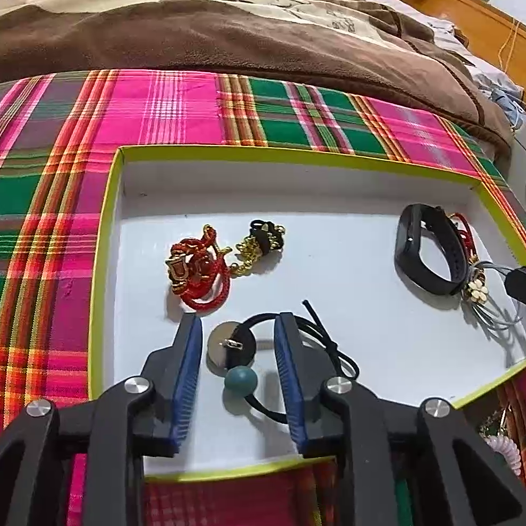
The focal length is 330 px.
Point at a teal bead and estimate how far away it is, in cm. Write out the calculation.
Position in the image: (241, 381)
Opposite edges: (223, 382), (258, 382)
Apparent size = 258 - 223 = 35 px
Real size ~ 1.3 cm
Distance = focal length * real size / apparent size = 330 * 1.3 / 35 = 12.3 cm
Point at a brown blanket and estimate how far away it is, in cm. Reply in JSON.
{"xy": [191, 29], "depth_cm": 54.7}
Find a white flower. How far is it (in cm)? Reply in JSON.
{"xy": [476, 289], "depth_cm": 16.6}
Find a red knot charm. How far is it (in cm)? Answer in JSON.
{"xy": [199, 275], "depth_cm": 14.9}
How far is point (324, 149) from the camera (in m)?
0.251
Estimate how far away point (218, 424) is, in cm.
11.7
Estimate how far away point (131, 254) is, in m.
0.158
